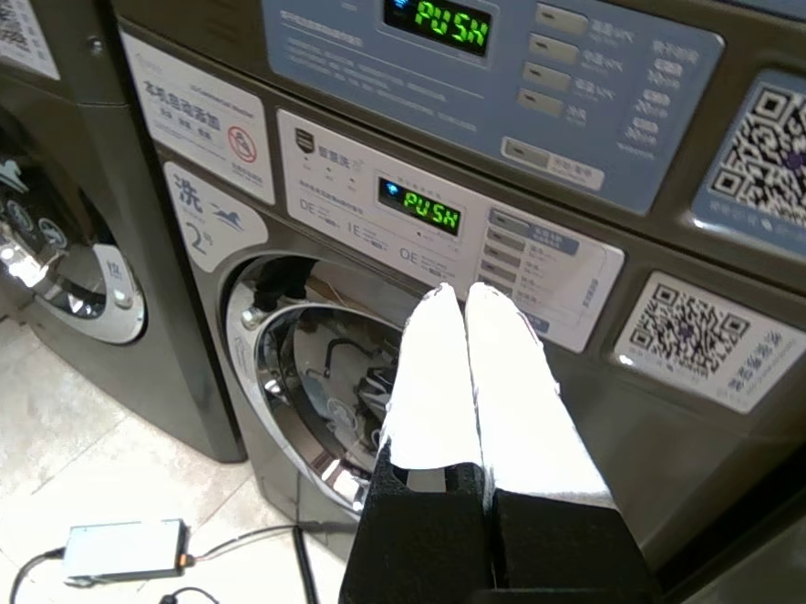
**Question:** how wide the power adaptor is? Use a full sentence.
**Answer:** The width across the power adaptor works out to 10.8 cm.

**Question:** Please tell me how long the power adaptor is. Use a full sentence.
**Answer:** The physical length of the power adaptor comes to roughly 22.9 cm.

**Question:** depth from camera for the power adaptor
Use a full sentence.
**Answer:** Measured from the camera, the power adaptor is 112.7 cm away.

